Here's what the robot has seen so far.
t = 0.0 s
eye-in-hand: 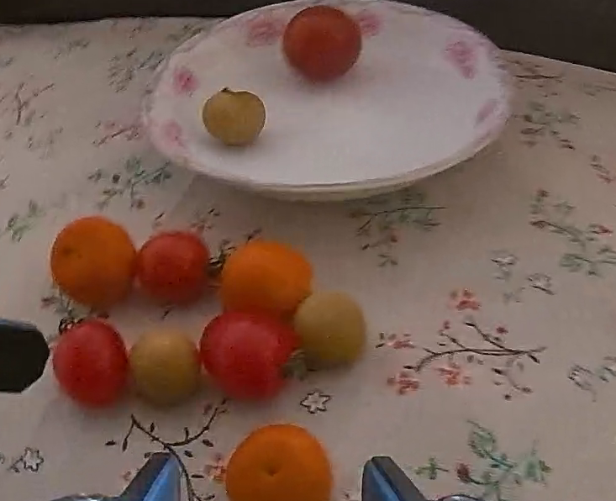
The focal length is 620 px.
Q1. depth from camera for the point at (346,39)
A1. about 31.3cm

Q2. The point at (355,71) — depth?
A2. about 34.4cm

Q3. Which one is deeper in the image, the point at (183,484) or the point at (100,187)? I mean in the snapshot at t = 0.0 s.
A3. the point at (100,187)

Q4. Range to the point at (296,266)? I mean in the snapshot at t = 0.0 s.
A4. about 22.5cm

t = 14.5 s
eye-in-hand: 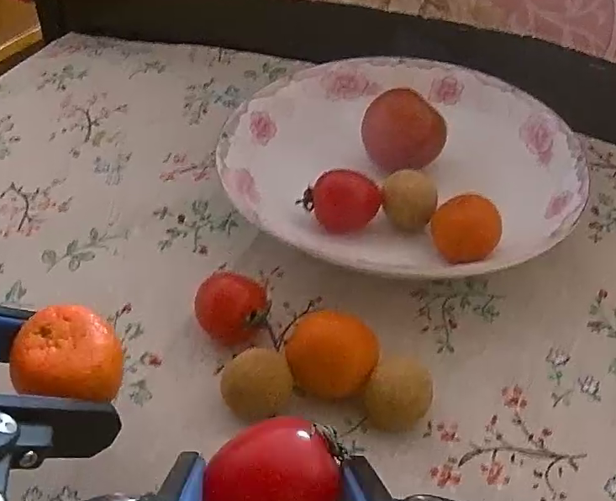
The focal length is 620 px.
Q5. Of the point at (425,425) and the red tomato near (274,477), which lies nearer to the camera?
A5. the red tomato near (274,477)

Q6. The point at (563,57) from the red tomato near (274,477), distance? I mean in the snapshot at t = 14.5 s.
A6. about 31.0cm

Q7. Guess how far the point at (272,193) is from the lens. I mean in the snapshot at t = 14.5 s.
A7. about 30.9cm

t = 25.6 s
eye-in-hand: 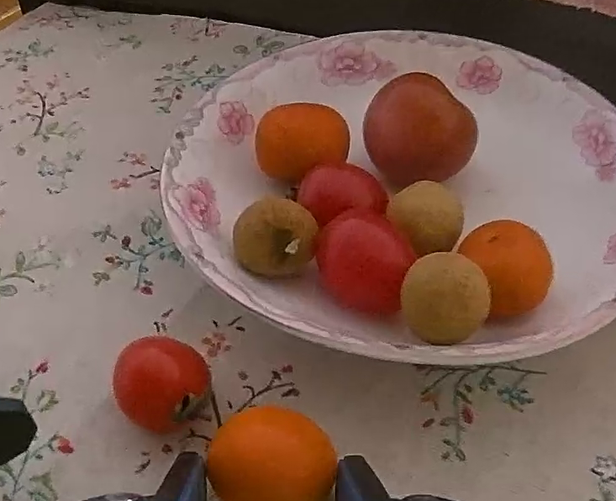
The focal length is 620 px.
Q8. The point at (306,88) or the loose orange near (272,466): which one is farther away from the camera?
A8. the point at (306,88)

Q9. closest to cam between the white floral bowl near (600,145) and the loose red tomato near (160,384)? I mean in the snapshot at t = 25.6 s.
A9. the loose red tomato

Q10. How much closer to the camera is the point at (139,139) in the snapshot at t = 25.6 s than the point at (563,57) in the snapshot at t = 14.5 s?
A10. 4.7cm

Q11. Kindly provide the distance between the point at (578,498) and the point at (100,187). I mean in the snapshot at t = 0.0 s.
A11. about 25.8cm

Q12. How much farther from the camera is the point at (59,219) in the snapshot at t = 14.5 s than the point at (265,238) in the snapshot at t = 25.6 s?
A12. 11.9cm

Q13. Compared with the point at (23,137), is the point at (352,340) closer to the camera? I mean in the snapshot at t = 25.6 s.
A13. yes

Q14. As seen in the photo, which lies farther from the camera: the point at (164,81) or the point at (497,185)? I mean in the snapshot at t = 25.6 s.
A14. the point at (164,81)

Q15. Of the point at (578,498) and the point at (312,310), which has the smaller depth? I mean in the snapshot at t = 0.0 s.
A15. the point at (578,498)

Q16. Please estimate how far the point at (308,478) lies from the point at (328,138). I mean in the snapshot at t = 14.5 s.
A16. about 24.2cm

